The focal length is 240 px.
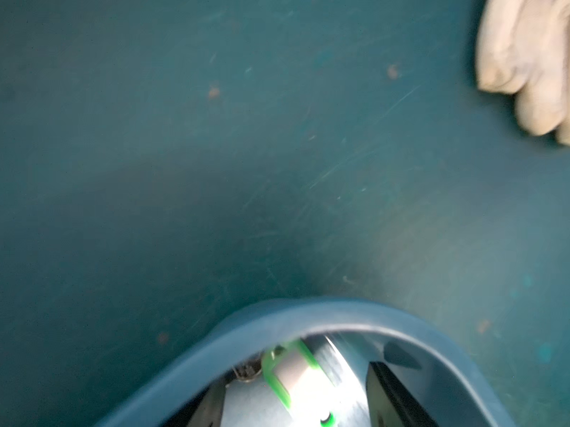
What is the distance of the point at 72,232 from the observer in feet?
0.31

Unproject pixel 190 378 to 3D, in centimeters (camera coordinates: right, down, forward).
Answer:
(-2.6, 4.4, 6.7)

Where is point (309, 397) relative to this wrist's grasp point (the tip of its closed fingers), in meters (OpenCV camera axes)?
(0.006, 0.022, 0.010)

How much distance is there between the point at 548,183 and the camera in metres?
0.14

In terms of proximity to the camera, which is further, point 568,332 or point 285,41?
point 568,332

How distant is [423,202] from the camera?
12.5 centimetres

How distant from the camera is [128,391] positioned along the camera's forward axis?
0.304 feet

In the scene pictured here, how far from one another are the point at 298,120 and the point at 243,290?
3.03 inches

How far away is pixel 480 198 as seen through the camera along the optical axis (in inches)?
5.22

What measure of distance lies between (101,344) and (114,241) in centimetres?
3.7

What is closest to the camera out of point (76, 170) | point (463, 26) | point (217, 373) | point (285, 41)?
point (217, 373)

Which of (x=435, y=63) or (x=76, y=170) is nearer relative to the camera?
(x=76, y=170)

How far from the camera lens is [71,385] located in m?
0.09

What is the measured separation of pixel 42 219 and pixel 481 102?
0.717 feet

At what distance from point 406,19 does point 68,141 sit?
0.17 meters

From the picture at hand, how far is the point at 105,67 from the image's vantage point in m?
0.10

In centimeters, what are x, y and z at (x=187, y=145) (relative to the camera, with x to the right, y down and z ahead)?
(-4.1, -2.7, 10.4)

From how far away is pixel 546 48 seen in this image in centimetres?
13.3

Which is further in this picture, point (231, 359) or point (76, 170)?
point (76, 170)

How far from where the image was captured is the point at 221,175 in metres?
0.11

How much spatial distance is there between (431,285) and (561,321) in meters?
0.10

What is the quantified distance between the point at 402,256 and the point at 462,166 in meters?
0.06

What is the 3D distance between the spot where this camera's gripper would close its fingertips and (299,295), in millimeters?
25

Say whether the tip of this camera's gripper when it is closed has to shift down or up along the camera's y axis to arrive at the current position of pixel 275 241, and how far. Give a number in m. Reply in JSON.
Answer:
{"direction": "up", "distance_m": 0.043}

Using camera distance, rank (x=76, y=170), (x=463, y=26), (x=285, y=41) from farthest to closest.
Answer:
(x=463, y=26), (x=285, y=41), (x=76, y=170)

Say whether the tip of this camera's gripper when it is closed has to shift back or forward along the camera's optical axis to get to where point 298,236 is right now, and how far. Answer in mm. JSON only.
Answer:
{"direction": "forward", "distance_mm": 18}

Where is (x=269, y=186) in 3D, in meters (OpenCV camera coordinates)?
(-0.007, -0.011, 0.110)
